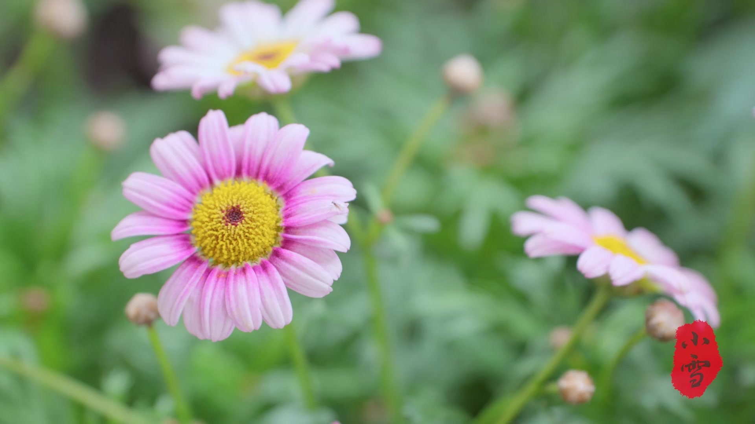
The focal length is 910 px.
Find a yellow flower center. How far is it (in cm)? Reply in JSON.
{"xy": [236, 222], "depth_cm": 16.8}
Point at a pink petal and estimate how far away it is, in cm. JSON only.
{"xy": [146, 225], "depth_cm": 16.4}
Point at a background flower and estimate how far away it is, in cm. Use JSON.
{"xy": [611, 251], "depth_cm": 18.1}
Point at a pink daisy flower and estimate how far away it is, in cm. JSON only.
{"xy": [236, 223], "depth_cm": 16.8}
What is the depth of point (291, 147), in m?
0.163
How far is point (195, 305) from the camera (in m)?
0.160
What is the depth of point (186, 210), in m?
0.170
